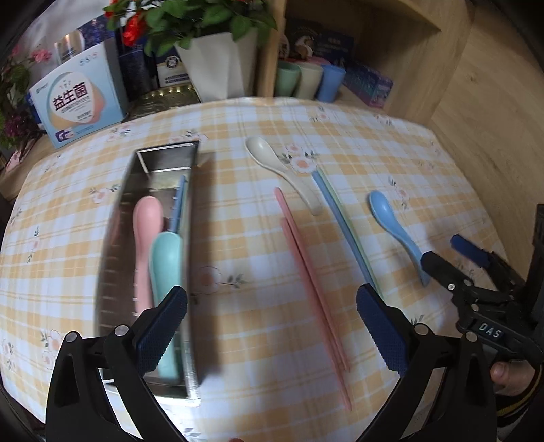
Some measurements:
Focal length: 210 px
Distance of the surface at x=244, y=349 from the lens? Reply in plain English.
The distance from the camera to the surface at x=244, y=349 is 16.7 cm.

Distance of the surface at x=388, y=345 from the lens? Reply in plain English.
The distance from the camera to the surface at x=388, y=345 is 6.5 cm.

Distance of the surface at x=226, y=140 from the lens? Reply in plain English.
The distance from the camera to the surface at x=226, y=140 is 31.4 cm.

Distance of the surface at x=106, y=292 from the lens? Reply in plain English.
The distance from the camera to the surface at x=106, y=292 is 14.5 cm.

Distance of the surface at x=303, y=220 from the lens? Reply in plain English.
The distance from the camera to the surface at x=303, y=220 is 24.7 cm.

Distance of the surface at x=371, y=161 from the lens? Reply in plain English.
The distance from the camera to the surface at x=371, y=161 is 33.0 cm.

